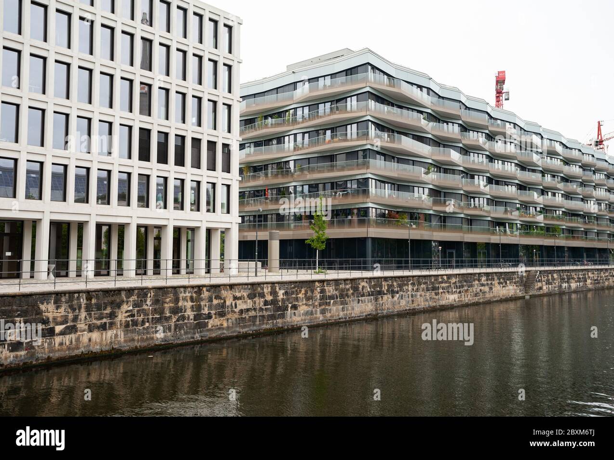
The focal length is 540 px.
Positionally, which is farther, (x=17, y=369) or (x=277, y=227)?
(x=277, y=227)

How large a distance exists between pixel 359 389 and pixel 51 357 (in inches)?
410

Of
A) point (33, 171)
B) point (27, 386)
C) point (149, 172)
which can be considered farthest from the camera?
point (149, 172)

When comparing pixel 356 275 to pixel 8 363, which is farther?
pixel 356 275

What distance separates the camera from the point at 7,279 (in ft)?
84.5

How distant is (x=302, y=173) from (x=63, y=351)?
33127 mm

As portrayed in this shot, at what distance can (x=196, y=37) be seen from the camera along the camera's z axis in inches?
1360

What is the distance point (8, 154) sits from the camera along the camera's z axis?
25.6 meters

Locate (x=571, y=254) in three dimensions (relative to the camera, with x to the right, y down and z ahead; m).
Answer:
(38.79, 3.61, 79.00)

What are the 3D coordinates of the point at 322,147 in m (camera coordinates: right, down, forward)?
(1.41, -7.35, 47.60)

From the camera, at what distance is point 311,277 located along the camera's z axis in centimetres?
3022

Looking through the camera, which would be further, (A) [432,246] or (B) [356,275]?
(A) [432,246]

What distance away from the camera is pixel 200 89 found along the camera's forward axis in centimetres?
3432

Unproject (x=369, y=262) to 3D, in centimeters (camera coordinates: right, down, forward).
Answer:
(514, 271, 4445)

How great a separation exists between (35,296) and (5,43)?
14.4 m

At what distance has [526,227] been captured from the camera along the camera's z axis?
68.5 metres

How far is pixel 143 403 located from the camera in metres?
14.2

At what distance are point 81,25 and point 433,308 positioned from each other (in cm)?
2778

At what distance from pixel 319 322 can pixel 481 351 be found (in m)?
9.35

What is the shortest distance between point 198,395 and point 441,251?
42.7 m

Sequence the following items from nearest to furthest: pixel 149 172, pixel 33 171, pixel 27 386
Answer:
pixel 27 386
pixel 33 171
pixel 149 172

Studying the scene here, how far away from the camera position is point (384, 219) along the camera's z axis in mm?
46021

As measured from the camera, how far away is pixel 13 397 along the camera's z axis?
47.3ft
